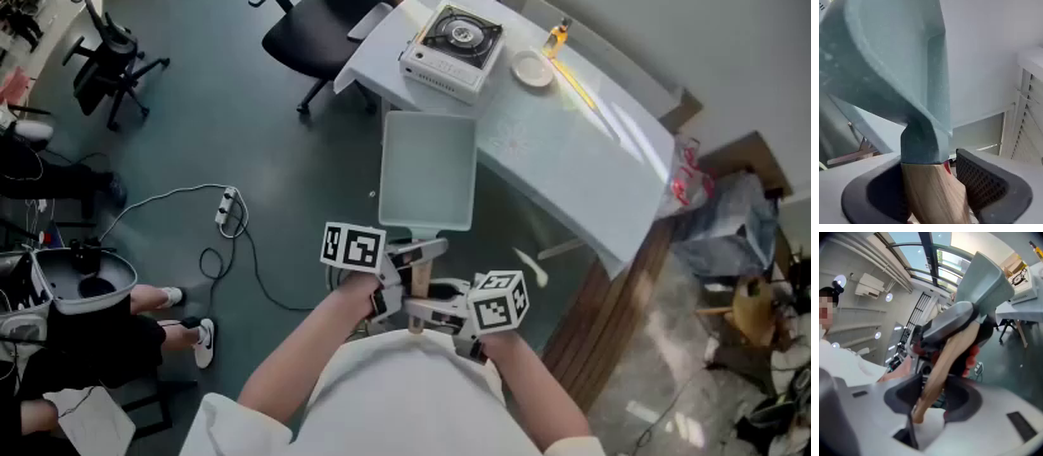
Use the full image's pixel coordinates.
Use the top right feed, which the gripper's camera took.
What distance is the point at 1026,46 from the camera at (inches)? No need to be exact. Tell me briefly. The z-distance from the camera to the point at 1026,46 is 59 inches.
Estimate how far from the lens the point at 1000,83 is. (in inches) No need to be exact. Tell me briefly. Looking through the camera, the point at 1000,83 is about 76 inches away.
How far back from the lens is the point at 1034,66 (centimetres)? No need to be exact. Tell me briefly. The point at 1034,66 is at a depth of 135 centimetres.
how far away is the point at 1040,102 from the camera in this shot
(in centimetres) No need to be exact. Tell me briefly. The point at 1040,102 has a depth from the camera of 181 centimetres.
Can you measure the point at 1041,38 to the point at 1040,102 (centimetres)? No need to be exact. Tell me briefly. Straight-line distance, the point at 1041,38 to the point at 1040,102: 112 centimetres.
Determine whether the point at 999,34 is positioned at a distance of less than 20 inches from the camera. no
